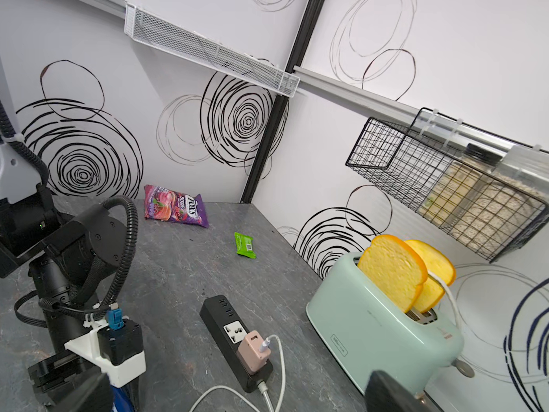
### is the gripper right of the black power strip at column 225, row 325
yes

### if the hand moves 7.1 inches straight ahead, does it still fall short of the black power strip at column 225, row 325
yes

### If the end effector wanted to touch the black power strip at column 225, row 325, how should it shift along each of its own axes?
left by 1.1 inches; down by 9.7 inches; forward by 10.9 inches

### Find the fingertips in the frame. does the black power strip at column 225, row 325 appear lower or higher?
higher

